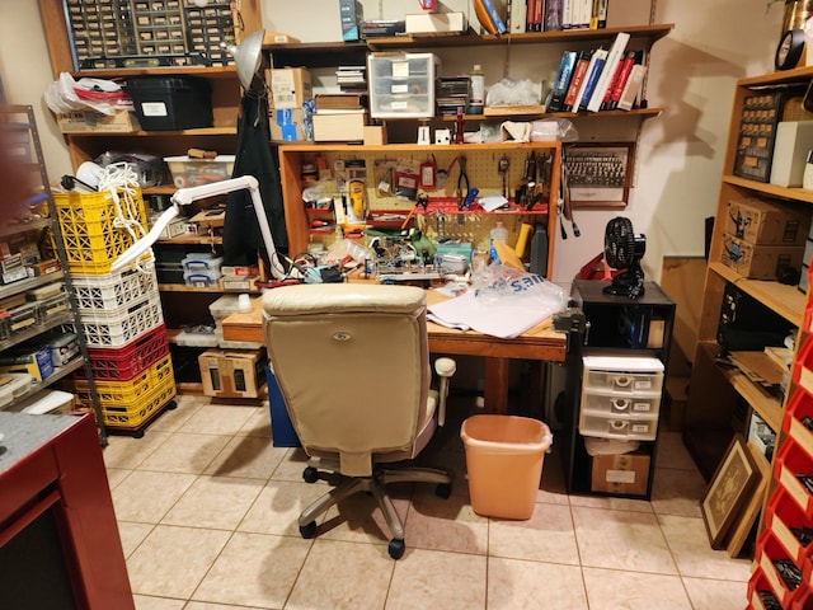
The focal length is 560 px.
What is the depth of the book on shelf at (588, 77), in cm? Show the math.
Edge pixels: (600, 49), (576, 112)
Actual span ≈ 30.3 cm
Span in the image = √((600 - 576)² + (112 - 49)²) = 67 px
Distance = focal length · actual span / span in the image = 560 · 30.3 / 67 = 253.3 cm
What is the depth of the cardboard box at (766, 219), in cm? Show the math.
Edge pixels: (725, 215), (807, 230)
Actual span ≈ 32.3 cm
Span in the image = √((807 - 725)² + (230 - 215)²) = 83 px
Distance = focal length · actual span / span in the image = 560 · 32.3 / 83 = 217.9 cm
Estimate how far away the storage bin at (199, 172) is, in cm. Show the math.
Edge pixels: (169, 171), (233, 164)
Actual span ≈ 35.8 cm
Span in the image = √((233 - 169)² + (171 - 164)²) = 64 px
Distance = focal length · actual span / span in the image = 560 · 35.8 / 64 = 313.2 cm
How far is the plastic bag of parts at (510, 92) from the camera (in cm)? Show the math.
Edge pixels: (486, 92), (542, 92)
Actual span ≈ 26.2 cm
Span in the image = 542 - 486 = 56 px
Distance = focal length · actual span / span in the image = 560 · 26.2 / 56 = 262.0 cm
